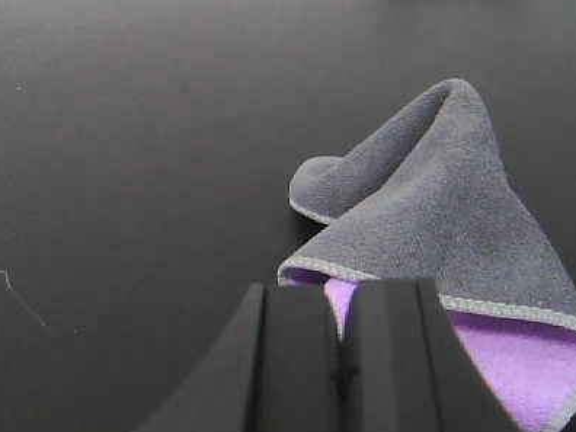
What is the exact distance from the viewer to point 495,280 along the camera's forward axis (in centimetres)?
26.7

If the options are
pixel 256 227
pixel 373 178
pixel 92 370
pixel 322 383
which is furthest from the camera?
pixel 256 227

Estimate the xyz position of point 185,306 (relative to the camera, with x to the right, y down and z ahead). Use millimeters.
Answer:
(-48, 42, 347)

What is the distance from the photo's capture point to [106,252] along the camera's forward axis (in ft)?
1.264

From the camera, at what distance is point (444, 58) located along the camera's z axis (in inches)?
21.25

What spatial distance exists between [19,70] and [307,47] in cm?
23.5

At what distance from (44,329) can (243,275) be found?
0.093 meters

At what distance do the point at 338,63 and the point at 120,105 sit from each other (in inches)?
6.59

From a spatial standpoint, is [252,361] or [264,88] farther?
[264,88]

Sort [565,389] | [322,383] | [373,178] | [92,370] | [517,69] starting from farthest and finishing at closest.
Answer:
[517,69] → [373,178] → [92,370] → [565,389] → [322,383]

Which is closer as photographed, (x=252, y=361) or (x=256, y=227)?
(x=252, y=361)

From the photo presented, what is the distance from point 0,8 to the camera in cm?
73.3

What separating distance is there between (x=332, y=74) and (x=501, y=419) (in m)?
0.472

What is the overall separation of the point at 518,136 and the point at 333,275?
0.727 feet

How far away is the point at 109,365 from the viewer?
0.321m

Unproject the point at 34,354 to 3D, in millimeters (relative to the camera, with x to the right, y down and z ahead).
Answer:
(-111, 60, 332)

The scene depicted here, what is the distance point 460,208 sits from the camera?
29.2 cm

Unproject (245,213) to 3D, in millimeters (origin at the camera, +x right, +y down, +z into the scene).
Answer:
(-24, -2, 401)

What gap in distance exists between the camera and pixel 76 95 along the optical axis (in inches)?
21.61

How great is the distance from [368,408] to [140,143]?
412 mm

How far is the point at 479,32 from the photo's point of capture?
1.893 feet

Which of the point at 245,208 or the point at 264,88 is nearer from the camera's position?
the point at 245,208

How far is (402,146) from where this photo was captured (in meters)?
0.352
